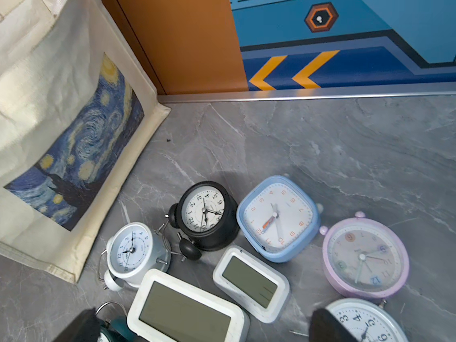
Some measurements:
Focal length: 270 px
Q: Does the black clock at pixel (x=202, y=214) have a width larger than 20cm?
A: No.
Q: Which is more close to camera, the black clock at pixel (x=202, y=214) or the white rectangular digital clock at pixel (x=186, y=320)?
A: The white rectangular digital clock.
